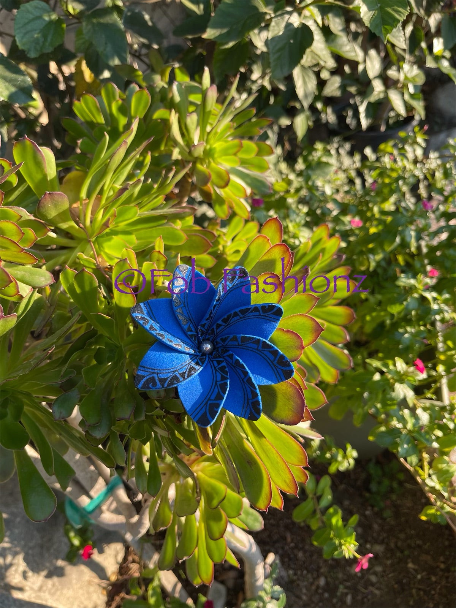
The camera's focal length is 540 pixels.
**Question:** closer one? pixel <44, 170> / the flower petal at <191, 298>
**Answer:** Going with the flower petal at <191, 298>.

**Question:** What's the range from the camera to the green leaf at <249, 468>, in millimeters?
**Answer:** The depth is 385 mm.

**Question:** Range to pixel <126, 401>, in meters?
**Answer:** Roughly 0.358 m.

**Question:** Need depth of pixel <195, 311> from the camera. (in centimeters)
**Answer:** Looks like 34.7 cm.

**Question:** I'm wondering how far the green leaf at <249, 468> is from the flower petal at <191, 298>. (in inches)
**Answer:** About 5.3 in.

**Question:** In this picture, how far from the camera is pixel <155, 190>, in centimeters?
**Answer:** Pixel <155, 190> sits about 48.1 cm away.

